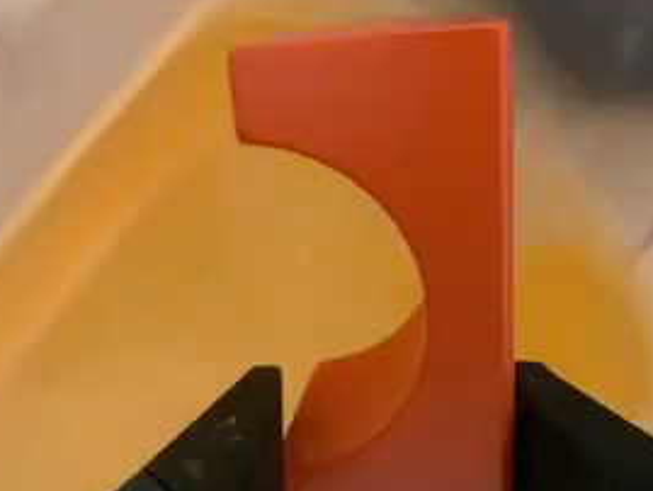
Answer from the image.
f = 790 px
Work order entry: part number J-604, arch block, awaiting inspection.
Question: Range to the spot at pixel <54, 227> in centimeters? Just the number.
Answer: 22.4

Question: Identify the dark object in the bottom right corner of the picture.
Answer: It is a black gripper finger.

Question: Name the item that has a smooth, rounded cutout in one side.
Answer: A red-orange arch-shaped block

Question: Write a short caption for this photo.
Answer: Curved-cutout block held in a gripper

Question: Can you tell me whether the red-orange block @ <464, 256> or the spot at pixel <103, 251> is closer to the camera?
Answer: red-orange block @ <464, 256>

Question: What's the camera depth reading for the spot at pixel <122, 215> in centimeters? Just the number.
Answer: 22.8

Question: Camera distance of the spot at pixel <566, 487> in centimeters? Just the number.
Answer: 7.9

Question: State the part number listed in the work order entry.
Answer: The part number is J-604.

